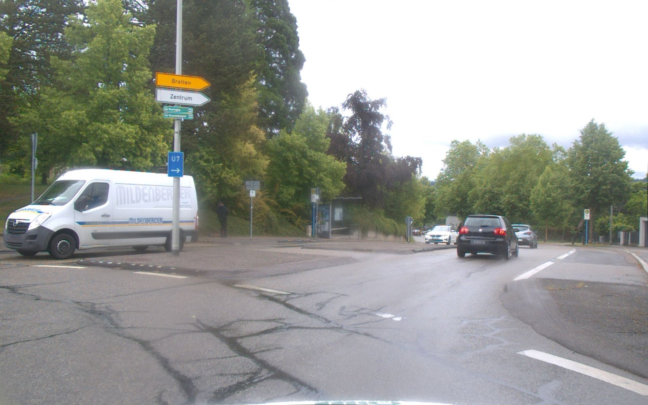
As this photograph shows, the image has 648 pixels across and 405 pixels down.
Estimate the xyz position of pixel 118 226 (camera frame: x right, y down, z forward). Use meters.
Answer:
(-6.05, 0.74, 15.67)

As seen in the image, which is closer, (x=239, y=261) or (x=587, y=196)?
(x=239, y=261)

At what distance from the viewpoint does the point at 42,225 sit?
559 inches

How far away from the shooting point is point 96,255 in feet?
51.9

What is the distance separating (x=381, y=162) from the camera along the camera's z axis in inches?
1814

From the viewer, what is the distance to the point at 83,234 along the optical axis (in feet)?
48.6

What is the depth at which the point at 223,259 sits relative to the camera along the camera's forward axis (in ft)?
45.4

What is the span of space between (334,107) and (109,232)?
33360 mm

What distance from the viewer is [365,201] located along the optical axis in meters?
47.1

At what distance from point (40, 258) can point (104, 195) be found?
2.37 m

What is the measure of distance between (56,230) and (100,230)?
1240mm

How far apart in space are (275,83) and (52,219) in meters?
32.8

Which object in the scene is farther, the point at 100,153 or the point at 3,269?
the point at 100,153

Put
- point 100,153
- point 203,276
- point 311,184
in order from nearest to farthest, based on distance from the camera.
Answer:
1. point 203,276
2. point 100,153
3. point 311,184

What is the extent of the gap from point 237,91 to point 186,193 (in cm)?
1529

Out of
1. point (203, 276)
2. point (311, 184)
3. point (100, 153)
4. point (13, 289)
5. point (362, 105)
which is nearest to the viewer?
point (13, 289)

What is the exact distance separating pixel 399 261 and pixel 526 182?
2580 inches

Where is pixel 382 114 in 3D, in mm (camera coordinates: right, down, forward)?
(4642, -7070, 47931)

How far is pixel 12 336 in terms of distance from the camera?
240 inches

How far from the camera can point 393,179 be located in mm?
46399

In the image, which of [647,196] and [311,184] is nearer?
[311,184]

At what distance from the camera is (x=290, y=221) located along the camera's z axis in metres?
39.8

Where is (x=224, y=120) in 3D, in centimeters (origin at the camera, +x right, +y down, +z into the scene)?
(-579, -413, 3024)
